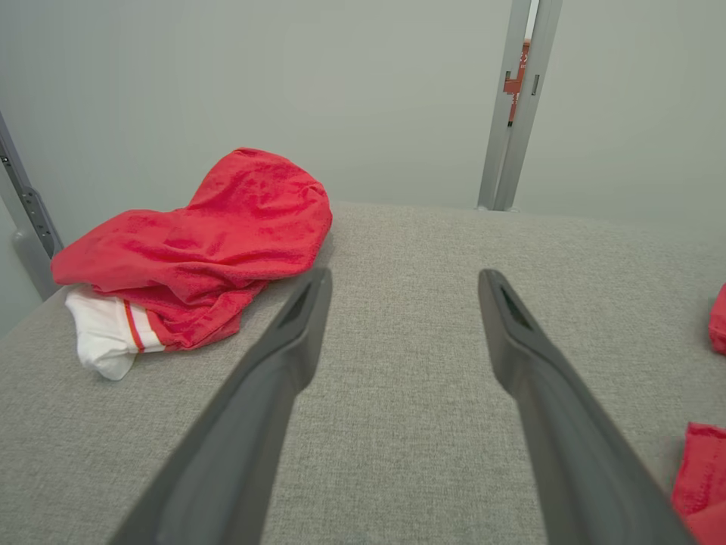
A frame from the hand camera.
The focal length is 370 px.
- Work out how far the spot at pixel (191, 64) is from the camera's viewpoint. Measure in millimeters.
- Approximately 667 millimeters.
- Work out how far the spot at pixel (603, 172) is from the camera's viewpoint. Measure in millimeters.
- Approximately 698 millimeters.
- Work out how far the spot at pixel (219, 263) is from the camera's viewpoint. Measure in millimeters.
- Approximately 289 millimeters.
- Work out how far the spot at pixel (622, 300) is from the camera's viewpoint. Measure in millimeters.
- Approximately 288 millimeters.
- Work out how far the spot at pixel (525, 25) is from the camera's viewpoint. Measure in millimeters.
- Approximately 580 millimeters.
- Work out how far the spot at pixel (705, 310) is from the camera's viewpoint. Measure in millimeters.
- Approximately 277 millimeters.
